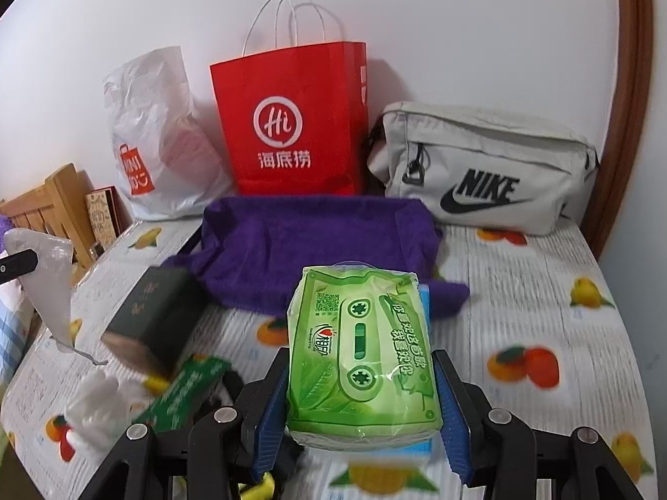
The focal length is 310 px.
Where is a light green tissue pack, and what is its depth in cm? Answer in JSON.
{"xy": [360, 390], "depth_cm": 9.6}
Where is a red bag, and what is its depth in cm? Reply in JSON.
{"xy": [293, 108], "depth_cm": 40.4}
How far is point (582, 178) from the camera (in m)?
0.393
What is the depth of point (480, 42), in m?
0.385
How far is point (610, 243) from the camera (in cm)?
49.7
